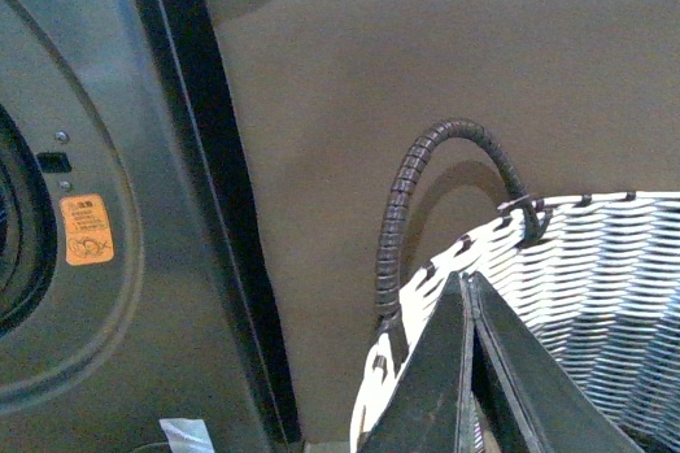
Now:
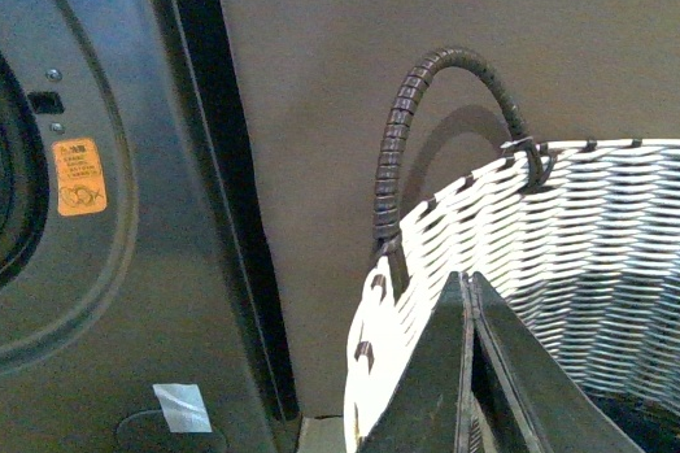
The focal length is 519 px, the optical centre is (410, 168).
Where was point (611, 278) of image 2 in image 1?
[606, 319]
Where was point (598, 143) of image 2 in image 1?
[593, 197]
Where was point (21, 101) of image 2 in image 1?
[31, 163]
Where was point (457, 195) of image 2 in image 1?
[455, 258]
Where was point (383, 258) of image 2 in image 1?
[384, 335]
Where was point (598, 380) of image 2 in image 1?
hidden
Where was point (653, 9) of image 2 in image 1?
[646, 71]
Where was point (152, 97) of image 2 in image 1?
[157, 157]
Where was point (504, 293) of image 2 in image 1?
hidden
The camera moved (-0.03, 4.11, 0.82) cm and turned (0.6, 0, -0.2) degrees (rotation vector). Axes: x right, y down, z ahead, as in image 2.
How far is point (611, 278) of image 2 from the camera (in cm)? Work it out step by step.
In image 1: (606, 319)
Lens distortion: small
Corrected for the turn = (606, 319) rotated by (-0.6, 0, 0.2) degrees = (606, 326)
Parallax in y = 326 - 278 = 48 px
Pixels from centre = 326 - 168 = 158 px
Depth = (focal length × move down - pixels from centre × move ahead) / parallax = (519 × 4.11 - 158 × 0.82) / 48 = (2133.09 - 129.56) / 48 = 2003.53 / 48 = 41.7 cm
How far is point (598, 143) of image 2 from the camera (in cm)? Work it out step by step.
In image 1: (593, 197)
Lens distortion: small
Corrected for the turn = (593, 197) rotated by (-0.6, 0, 0.2) degrees = (593, 203)
Parallax in y = 203 - 143 = 60 px
Pixels from centre = 203 - 168 = 35 px
Depth = (focal length × move down - pixels from centre × move ahead) / parallax = (519 × 4.11 - 35 × 0.82) / 60 = (2133.09 - 28.7) / 60 = 2104.39 / 60 = 35.1 cm
